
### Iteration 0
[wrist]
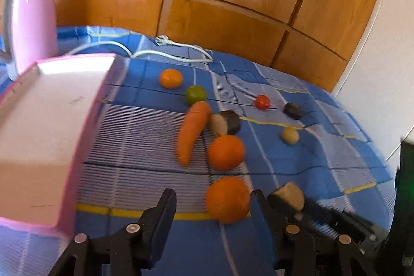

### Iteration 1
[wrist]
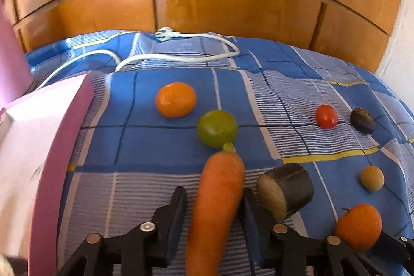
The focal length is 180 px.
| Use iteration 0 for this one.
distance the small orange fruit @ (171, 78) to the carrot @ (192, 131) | 127 mm |
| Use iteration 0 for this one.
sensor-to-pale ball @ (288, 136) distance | 267 mm |
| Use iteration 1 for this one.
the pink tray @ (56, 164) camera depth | 102 mm |
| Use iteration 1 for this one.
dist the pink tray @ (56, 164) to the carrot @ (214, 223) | 124 mm |
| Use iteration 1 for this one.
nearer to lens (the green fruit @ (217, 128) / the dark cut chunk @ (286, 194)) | The dark cut chunk |
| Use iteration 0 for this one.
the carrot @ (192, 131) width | 24 mm |
